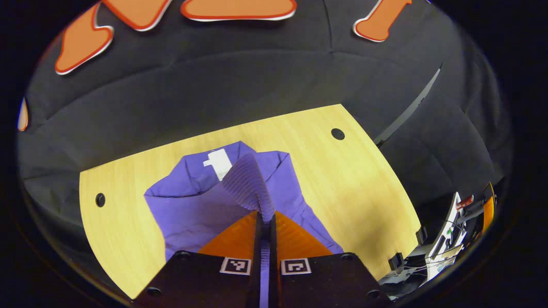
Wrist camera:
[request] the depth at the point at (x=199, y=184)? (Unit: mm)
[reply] 407
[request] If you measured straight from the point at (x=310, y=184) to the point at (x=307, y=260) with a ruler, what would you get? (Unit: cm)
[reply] 41
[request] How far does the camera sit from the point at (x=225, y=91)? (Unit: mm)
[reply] 362
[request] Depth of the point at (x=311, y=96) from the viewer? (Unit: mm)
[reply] 539
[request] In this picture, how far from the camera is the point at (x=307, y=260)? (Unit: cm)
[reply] 7
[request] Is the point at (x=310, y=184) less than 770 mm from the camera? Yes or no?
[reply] yes
